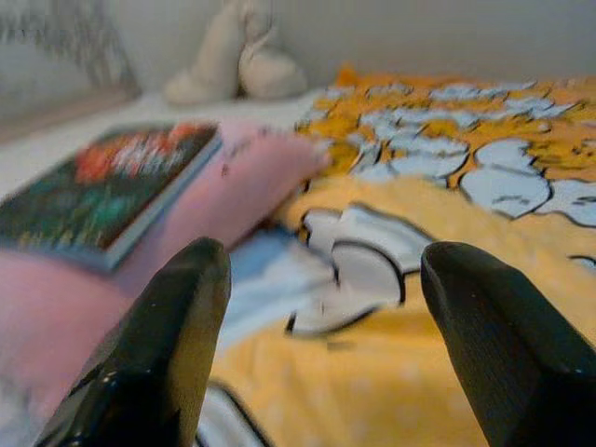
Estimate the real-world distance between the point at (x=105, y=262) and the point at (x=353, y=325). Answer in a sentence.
The Euclidean distance from the point at (x=105, y=262) to the point at (x=353, y=325) measures 18.1 cm.
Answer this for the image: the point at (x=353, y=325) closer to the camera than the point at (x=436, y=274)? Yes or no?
no
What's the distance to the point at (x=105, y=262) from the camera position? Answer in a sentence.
From the viewpoint of this photo, the point at (x=105, y=262) is 26.4 cm away.
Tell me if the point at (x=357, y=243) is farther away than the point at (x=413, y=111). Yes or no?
no
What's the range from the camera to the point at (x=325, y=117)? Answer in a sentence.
The distance between the camera and the point at (x=325, y=117) comes out to 90.3 cm.
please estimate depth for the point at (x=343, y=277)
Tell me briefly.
The depth of the point at (x=343, y=277) is 32.5 cm.
